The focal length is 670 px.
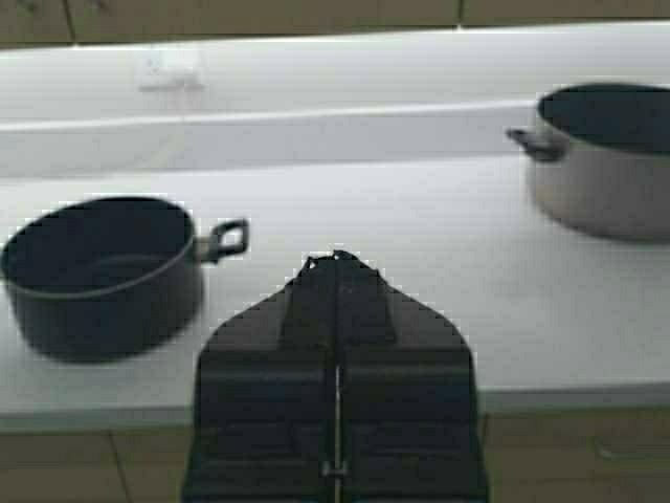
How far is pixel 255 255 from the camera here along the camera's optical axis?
88.6 cm

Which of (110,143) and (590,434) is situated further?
(110,143)

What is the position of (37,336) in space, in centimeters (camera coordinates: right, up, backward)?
(-33.9, -10.5, -69.3)

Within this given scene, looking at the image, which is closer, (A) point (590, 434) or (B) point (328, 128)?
(A) point (590, 434)

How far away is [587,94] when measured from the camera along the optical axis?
3.394 feet

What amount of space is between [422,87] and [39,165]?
2.096 feet

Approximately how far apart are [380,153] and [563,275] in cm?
39.3

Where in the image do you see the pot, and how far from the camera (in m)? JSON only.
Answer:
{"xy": [99, 272], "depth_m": 0.845}

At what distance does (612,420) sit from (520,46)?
0.593m

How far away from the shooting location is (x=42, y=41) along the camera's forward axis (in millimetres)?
728

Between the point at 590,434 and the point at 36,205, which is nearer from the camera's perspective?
the point at 590,434

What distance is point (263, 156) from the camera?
3.633 feet

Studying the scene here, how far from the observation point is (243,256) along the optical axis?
88.3cm

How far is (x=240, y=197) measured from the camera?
1024 millimetres

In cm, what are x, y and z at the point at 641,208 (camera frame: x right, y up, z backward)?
(35.9, 3.5, -87.4)

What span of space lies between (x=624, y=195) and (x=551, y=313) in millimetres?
210

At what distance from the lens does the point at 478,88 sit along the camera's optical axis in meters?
1.070

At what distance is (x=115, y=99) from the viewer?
1.082 m
